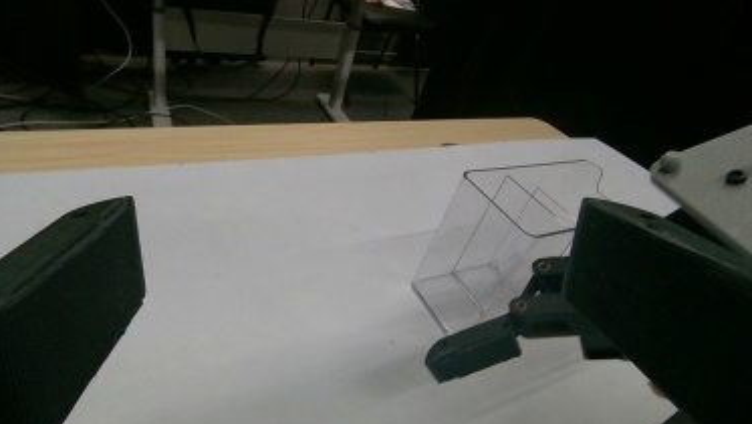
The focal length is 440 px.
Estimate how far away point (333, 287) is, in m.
0.313
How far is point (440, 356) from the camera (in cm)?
19.7
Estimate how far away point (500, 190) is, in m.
0.292
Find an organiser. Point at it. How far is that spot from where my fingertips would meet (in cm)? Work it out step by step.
Where the fingertips would meet: at (361, 237), depth: about 11.4 cm
Organiser: at (503, 243), depth: about 24.7 cm
Forward = object depth - fingertip depth = 24.7 - 11.4 = 13.3 cm
Right of the fingertips: about 9.1 cm
Down from the fingertips: about 1.2 cm
Total distance = sqrt(forward^2 + right^2 + down^2) = sqrt(13.3^2 + 9.1^2 + 1.2^2) = 16.2 cm
